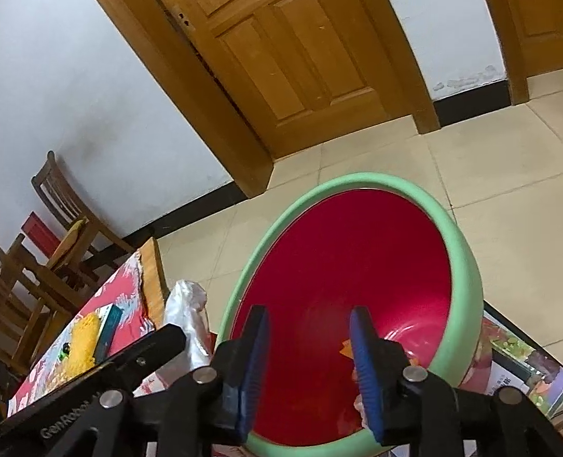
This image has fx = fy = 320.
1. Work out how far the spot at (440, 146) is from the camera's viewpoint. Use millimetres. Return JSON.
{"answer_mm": 1105}
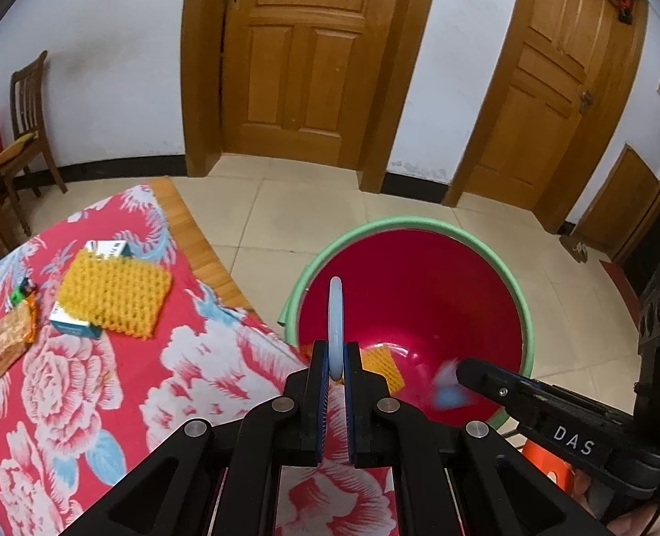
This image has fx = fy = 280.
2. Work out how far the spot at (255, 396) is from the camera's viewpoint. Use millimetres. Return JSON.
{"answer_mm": 156}
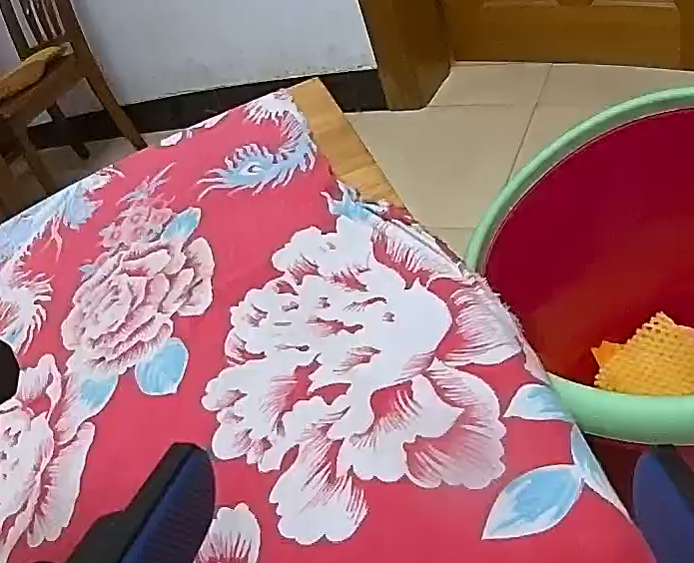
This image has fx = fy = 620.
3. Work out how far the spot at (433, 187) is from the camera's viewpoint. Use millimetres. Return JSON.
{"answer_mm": 1326}
